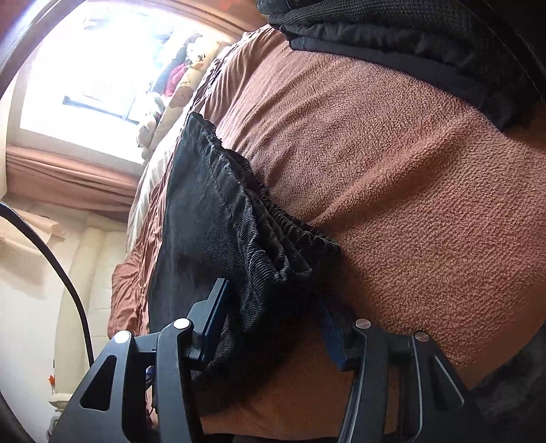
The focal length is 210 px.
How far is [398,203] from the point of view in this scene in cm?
10.5

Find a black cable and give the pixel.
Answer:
(73, 290)

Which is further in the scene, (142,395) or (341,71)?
(341,71)

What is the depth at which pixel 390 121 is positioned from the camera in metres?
0.114

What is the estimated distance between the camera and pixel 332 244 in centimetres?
12.0

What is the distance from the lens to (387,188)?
0.363 feet

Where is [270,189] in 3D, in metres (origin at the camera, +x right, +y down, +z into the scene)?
(-0.001, -0.039, 0.198)

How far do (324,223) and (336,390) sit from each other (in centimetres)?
10.9

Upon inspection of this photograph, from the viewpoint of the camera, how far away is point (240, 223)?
122mm

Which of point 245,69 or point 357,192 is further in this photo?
point 245,69

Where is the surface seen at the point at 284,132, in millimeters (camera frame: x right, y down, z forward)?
(13, -98, 200)

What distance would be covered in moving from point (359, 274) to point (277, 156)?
0.444ft

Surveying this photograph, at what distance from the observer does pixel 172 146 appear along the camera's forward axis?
2.991 feet

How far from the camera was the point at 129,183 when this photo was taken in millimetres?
1151

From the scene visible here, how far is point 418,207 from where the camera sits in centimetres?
9.5

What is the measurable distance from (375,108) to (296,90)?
113mm

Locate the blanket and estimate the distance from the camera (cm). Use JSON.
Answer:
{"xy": [409, 170], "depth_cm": 10.1}

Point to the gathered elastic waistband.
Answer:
(273, 218)

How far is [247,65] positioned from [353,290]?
18.19 inches

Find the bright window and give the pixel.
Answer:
(85,68)

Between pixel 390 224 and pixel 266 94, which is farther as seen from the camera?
pixel 266 94
